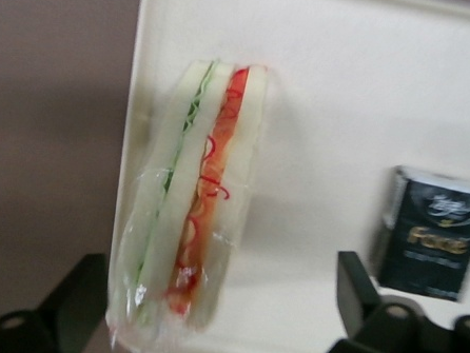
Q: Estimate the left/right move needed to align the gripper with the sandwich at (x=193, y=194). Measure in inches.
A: 1.0 in left
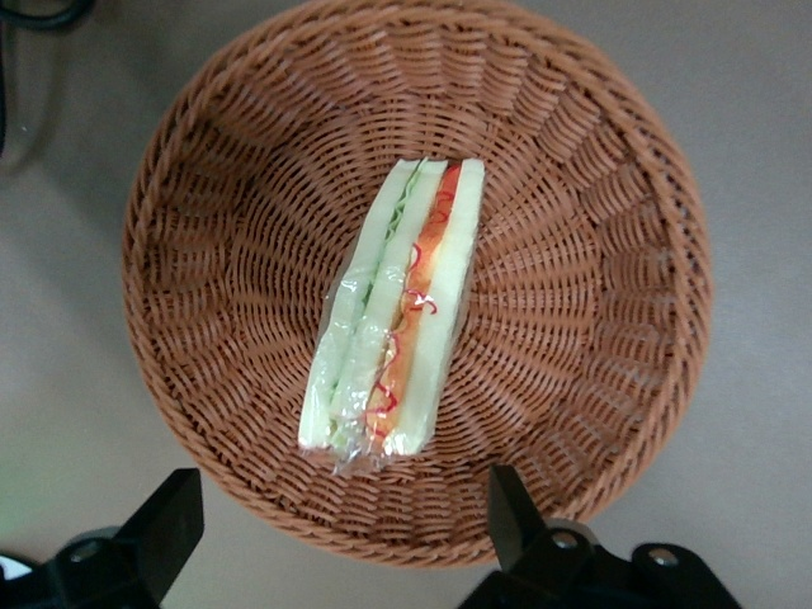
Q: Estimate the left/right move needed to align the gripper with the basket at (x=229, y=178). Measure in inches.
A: 3.4 in left
